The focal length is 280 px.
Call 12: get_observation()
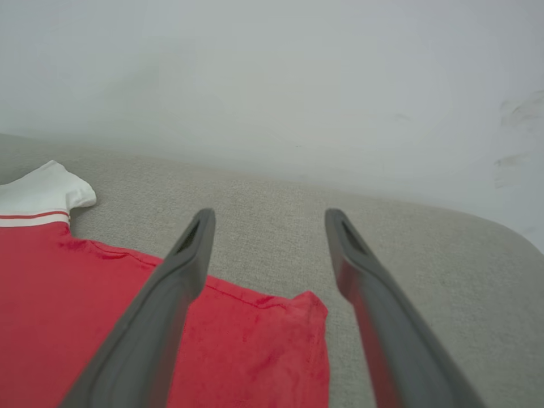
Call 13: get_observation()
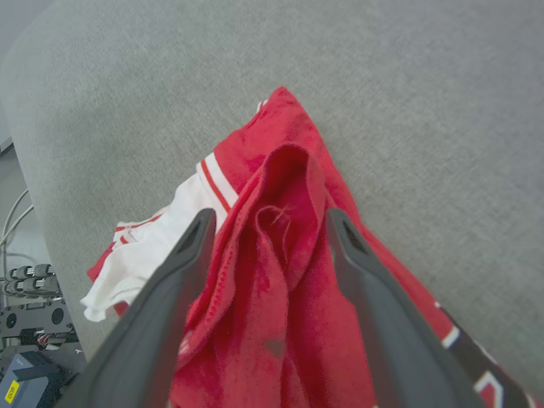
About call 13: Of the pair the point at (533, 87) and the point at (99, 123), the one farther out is the point at (99, 123).
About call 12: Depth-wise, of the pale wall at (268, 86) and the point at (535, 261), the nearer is the point at (535, 261).
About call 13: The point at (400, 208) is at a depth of 15.4 cm.
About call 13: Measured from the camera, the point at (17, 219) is 68.8 cm away.
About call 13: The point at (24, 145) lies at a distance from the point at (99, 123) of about 10.8 cm.
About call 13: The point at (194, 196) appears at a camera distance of 16.0 cm.
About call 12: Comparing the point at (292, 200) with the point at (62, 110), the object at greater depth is the point at (62, 110).
